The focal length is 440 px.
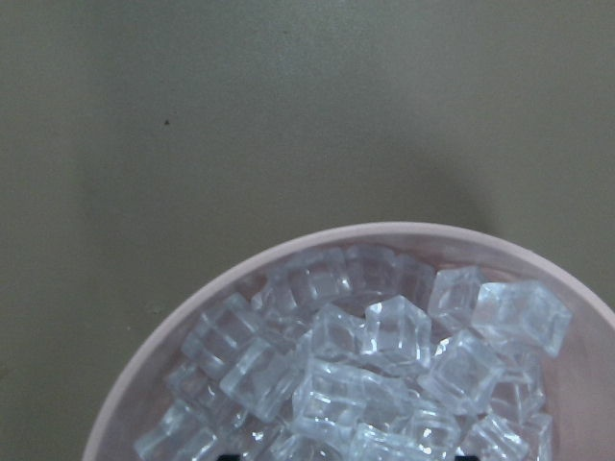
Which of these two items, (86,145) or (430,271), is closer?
(430,271)

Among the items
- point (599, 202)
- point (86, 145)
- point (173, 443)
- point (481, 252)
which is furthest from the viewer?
point (599, 202)

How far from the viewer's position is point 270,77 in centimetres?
22.5

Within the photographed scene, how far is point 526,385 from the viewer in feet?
0.62

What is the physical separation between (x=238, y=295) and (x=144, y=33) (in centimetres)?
14.0

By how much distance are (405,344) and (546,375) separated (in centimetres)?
6.9

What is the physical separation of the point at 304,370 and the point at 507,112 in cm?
17.0

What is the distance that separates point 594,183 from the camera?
0.799 feet

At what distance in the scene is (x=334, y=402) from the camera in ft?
0.58

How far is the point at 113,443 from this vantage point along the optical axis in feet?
0.48

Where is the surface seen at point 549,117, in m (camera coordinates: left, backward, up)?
(-0.129, -0.238, 0.060)

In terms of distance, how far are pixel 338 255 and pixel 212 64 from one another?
0.12 m

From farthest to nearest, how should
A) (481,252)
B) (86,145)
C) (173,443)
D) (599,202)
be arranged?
(599,202) → (86,145) → (173,443) → (481,252)

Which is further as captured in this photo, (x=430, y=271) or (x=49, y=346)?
(x=49, y=346)

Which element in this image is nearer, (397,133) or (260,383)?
(260,383)

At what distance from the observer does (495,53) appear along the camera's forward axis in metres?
0.23

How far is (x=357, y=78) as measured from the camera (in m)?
0.23

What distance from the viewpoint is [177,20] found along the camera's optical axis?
0.720 feet

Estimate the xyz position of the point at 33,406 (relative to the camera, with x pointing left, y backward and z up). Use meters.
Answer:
(0.143, -0.230, -0.092)

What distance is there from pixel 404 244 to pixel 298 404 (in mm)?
77

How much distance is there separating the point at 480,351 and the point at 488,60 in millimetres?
150

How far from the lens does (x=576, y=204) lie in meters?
0.24

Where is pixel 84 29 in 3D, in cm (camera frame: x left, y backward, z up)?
(11.0, -21.6, 9.8)
